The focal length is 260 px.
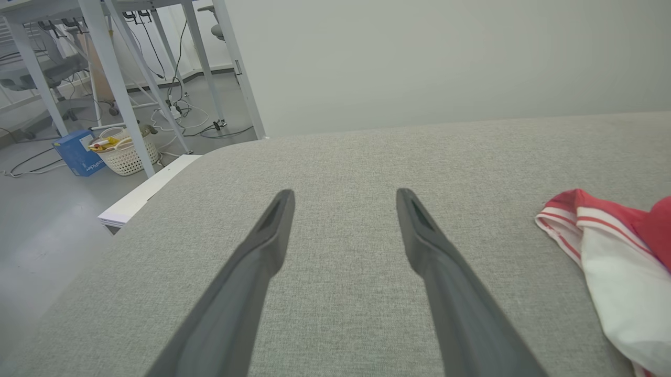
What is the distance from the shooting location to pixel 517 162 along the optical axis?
11.49 inches

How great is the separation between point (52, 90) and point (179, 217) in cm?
299.9

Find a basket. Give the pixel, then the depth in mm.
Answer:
[126, 154], 1198 mm

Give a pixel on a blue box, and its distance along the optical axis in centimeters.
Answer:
(78, 159), 127.8 centimeters

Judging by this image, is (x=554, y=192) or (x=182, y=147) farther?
(x=182, y=147)

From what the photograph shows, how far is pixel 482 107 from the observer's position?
2.013ft

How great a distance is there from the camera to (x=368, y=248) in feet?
0.743

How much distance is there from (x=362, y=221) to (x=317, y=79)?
18.96 inches

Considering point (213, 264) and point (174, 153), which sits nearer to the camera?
point (213, 264)

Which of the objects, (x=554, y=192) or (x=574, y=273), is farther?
(x=554, y=192)

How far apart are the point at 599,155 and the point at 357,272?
1.033 feet

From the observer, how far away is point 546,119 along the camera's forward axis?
1.295ft

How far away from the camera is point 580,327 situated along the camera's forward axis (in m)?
0.155

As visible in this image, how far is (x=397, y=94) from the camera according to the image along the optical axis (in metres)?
0.625

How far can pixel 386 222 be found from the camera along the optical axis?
0.246 meters

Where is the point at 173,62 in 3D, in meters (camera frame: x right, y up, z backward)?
(-1.418, 1.016, -2.192)

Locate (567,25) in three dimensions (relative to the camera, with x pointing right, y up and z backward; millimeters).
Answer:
(468, 309, -492)

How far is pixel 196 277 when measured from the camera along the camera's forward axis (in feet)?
0.762

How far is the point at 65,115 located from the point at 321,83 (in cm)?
284.1
